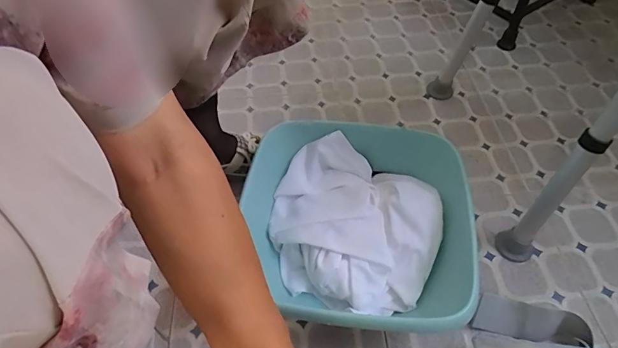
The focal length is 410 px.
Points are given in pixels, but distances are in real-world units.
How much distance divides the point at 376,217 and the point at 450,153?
15.3 cm

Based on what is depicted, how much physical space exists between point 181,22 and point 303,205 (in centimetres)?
32.4

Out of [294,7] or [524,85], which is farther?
[524,85]

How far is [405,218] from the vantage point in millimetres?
615

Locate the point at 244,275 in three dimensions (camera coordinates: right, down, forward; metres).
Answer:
(-0.050, 0.078, 0.320)

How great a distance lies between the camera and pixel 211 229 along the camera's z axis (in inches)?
12.19

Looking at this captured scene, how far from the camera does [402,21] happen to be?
3.576 feet

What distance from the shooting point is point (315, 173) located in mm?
702

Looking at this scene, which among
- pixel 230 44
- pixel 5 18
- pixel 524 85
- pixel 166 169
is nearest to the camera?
pixel 5 18

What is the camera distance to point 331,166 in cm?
70.0

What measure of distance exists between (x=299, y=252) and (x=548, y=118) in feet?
1.992

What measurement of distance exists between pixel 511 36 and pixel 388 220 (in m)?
0.701

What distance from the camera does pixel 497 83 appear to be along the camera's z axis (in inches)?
36.30

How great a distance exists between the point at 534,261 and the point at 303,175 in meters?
0.392

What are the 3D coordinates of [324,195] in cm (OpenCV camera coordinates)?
(2.6, 3.5, 67.9)

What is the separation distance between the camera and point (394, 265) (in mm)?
584

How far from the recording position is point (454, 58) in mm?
997

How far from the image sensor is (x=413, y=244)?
59.9 centimetres

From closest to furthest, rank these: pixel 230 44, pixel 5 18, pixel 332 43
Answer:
1. pixel 5 18
2. pixel 230 44
3. pixel 332 43

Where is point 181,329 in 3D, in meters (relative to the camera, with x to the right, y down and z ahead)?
(-0.185, 0.226, 0.601)

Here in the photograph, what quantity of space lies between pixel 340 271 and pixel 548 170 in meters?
0.457

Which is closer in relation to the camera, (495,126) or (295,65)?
(495,126)

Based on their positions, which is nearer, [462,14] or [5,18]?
[5,18]
